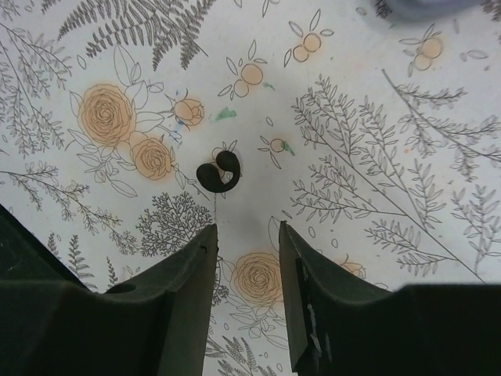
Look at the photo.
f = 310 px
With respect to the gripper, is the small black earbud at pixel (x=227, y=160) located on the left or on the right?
left
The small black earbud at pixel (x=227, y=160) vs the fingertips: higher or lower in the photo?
higher
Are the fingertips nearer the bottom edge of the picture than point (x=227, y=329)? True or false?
false
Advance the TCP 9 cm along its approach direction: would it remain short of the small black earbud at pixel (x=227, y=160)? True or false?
false
